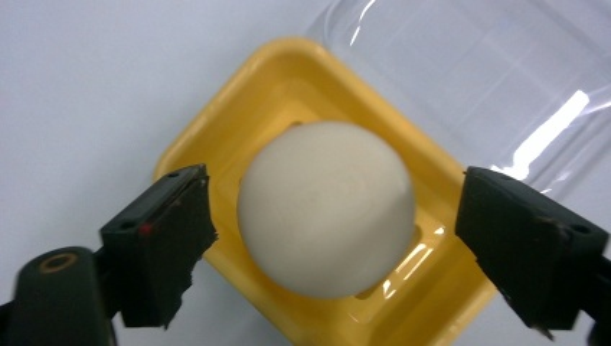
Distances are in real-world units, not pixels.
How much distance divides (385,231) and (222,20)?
0.138 meters

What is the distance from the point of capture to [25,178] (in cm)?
17.1

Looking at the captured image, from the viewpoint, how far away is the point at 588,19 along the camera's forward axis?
0.153 m

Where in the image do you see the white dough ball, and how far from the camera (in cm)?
(326, 208), 10.1 cm

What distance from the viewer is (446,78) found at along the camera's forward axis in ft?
0.513

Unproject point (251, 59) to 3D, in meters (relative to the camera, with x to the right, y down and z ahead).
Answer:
(-0.022, -0.047, 0.129)

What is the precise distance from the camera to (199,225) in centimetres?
8.8

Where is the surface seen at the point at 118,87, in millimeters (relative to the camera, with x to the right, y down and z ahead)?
(-102, -47, 169)

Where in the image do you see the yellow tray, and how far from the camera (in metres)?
(288, 80), 0.147 metres

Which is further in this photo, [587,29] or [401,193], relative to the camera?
[587,29]

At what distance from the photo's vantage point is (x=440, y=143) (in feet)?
0.509

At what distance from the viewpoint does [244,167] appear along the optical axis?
0.526 ft

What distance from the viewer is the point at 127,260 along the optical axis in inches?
2.53

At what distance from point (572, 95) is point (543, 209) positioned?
125 mm

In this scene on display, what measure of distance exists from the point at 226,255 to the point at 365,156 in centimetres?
7.1

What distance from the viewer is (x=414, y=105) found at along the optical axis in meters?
0.157

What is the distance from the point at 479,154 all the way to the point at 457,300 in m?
0.071

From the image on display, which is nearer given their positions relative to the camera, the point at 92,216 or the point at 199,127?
the point at 199,127
